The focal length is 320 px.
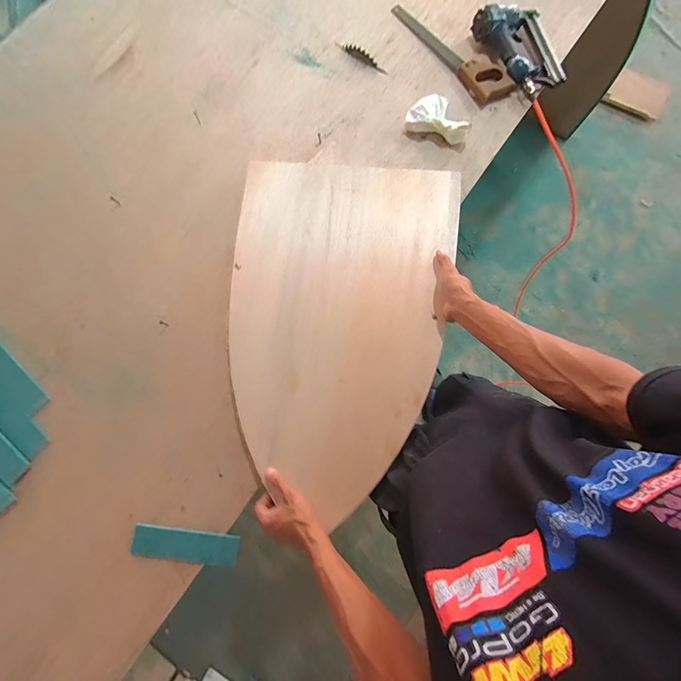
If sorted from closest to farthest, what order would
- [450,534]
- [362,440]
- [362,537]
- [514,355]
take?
[450,534], [514,355], [362,440], [362,537]

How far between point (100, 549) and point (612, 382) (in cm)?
87.7

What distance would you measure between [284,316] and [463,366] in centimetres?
104.2

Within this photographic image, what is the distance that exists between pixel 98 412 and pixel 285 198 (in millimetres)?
581

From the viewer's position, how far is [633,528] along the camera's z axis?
205mm

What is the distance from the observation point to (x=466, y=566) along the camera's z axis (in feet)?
0.879

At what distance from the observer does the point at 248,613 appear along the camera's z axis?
4.458 ft

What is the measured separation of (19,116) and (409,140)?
0.919m

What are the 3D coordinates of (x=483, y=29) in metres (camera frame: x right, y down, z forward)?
(0.352, -0.764, 0.783)

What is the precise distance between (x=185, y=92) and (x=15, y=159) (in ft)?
1.338

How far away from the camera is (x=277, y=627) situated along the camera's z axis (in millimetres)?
1334

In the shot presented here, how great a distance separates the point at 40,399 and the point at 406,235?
32.10 inches

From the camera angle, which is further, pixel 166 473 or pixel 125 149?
pixel 125 149

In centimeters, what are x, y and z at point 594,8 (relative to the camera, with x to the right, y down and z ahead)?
(66.9, -87.6, 83.9)

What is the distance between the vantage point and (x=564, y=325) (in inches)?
59.24

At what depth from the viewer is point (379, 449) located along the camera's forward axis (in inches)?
23.07

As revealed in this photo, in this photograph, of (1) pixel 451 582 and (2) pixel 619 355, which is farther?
(2) pixel 619 355

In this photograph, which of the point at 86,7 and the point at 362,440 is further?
the point at 86,7

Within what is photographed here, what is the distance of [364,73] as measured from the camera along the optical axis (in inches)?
31.32

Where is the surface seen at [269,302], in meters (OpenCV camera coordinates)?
(-0.144, -0.076, 0.642)

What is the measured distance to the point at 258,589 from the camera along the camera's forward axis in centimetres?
140.6

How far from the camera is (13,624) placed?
0.566m

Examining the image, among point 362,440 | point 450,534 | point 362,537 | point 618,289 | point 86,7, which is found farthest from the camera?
point 618,289
